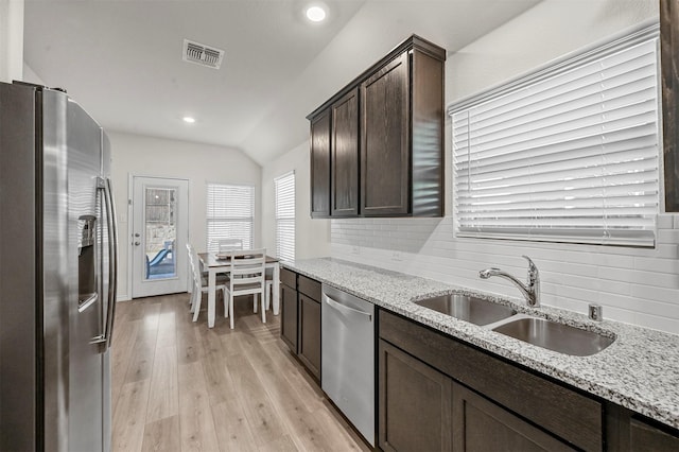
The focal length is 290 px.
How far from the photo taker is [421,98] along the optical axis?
189 centimetres

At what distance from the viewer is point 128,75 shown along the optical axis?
9.78 ft

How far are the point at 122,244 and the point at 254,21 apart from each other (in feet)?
14.5

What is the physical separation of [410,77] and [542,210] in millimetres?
1118

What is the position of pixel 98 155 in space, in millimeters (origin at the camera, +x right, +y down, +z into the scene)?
(-1036, -303, 1248)

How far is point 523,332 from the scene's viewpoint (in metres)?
1.43

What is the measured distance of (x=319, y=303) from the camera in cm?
226

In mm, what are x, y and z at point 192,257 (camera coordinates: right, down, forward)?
(-1991, 424, 3939)

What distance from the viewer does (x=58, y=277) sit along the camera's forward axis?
36.1 inches

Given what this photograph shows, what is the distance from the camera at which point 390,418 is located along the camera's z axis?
154 cm

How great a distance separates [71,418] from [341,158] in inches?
88.1

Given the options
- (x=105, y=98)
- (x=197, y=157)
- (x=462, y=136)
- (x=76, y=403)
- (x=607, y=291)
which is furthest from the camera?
(x=197, y=157)

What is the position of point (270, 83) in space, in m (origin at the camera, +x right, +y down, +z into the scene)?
(-0.75, -1.55, 3.16)

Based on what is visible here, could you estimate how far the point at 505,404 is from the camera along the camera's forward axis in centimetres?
100

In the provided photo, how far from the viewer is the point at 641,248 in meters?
1.21

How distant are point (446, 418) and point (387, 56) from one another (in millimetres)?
2130

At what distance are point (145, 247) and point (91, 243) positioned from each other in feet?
14.9

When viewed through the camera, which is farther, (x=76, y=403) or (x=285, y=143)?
(x=285, y=143)

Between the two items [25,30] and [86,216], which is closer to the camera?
[86,216]

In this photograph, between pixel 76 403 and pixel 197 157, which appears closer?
pixel 76 403

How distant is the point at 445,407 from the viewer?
1222 mm

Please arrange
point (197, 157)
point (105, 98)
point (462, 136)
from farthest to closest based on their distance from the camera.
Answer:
point (197, 157) → point (105, 98) → point (462, 136)

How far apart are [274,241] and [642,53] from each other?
16.6 feet
